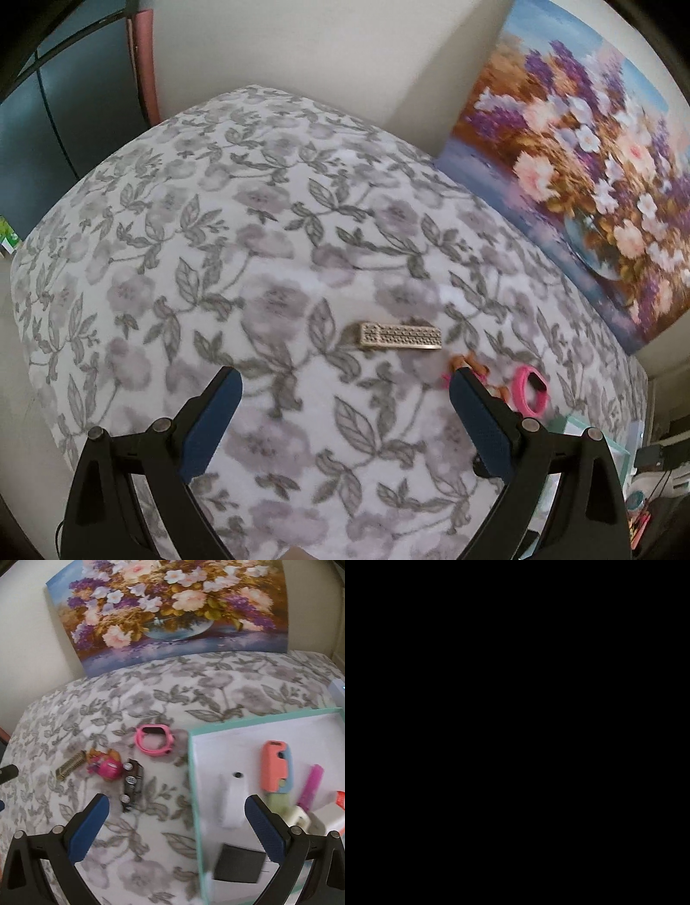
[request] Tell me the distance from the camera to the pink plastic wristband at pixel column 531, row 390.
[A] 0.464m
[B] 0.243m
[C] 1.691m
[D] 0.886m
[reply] [B]
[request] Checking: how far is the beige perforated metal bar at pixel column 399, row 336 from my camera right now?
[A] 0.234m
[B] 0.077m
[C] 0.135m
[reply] [A]
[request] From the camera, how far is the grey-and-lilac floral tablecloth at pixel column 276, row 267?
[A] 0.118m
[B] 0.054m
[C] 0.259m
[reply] [C]
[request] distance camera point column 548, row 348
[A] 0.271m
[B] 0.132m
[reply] [A]
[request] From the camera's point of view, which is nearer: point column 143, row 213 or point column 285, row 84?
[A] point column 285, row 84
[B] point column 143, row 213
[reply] [B]
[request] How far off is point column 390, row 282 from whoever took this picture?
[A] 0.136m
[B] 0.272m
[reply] [B]
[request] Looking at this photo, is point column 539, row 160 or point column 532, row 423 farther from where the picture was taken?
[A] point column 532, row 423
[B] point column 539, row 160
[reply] [B]
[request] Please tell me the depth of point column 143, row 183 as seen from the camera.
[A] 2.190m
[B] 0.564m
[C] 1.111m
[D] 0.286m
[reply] [D]
